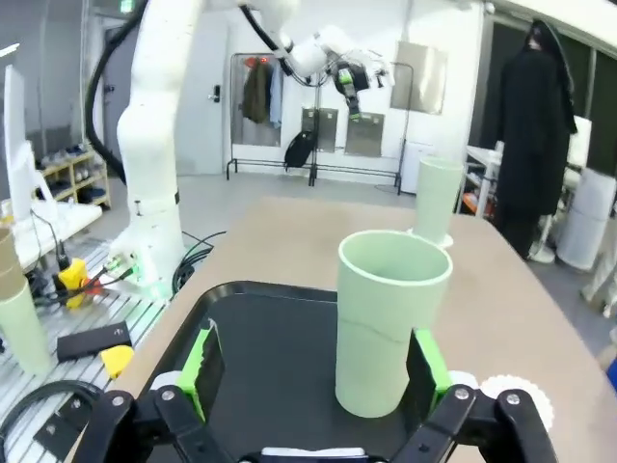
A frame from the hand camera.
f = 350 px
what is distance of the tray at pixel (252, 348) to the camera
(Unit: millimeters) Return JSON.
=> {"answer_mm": 375}
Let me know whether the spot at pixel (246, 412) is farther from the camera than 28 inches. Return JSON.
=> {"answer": false}
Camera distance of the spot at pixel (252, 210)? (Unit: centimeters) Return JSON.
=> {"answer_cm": 77.7}
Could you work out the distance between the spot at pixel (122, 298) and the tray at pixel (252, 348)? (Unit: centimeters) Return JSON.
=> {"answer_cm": 44.6}
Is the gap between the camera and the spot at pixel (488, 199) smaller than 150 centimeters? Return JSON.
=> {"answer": false}
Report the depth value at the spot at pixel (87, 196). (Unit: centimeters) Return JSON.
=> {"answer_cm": 284.3}
